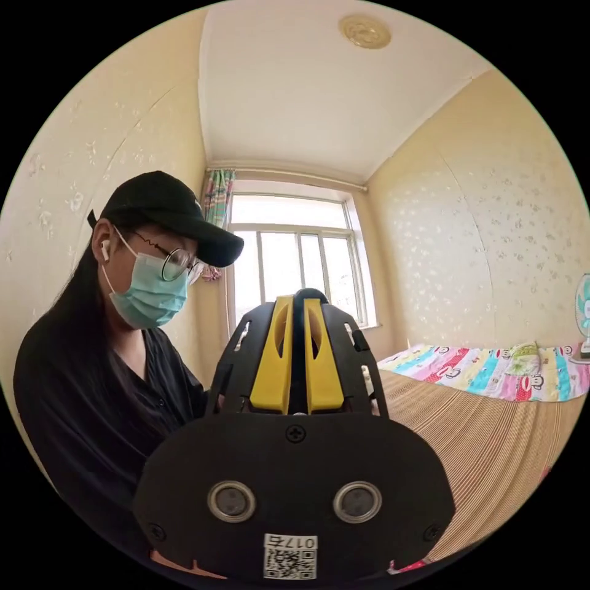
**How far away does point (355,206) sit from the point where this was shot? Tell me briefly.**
From the lens, point (355,206) is about 257.0 cm away.

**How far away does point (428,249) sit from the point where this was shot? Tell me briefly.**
From the lens, point (428,249) is about 173.2 cm away.

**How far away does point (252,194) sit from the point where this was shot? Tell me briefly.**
From the lens, point (252,194) is about 240.2 cm away.

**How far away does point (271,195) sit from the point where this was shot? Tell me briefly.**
From the lens, point (271,195) is about 248.9 cm away.

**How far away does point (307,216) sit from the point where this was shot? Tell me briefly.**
From the lens, point (307,216) is about 261.1 cm away.

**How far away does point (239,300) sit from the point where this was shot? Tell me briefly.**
From the lens, point (239,300) is about 208.7 cm away.

